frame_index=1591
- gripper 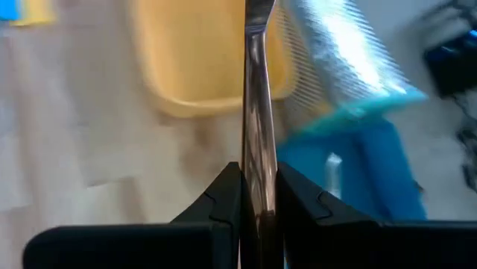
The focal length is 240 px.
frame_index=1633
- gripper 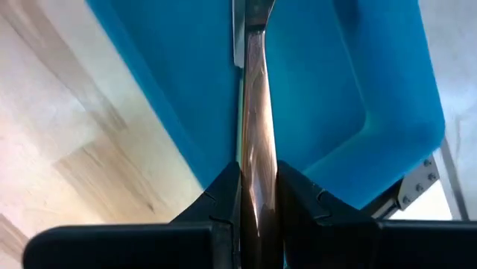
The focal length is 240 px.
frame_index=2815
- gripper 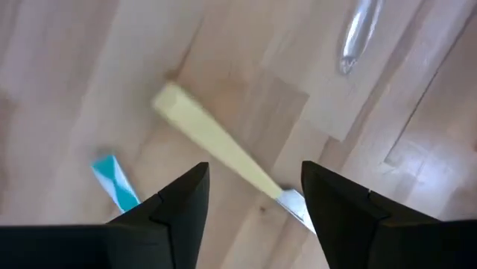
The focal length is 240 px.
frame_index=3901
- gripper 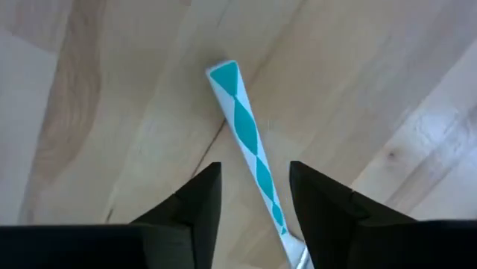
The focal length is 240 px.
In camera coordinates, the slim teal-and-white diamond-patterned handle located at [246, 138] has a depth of 126 mm.
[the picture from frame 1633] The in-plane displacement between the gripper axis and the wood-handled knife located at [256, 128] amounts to 3 mm to the left and 24 mm up.
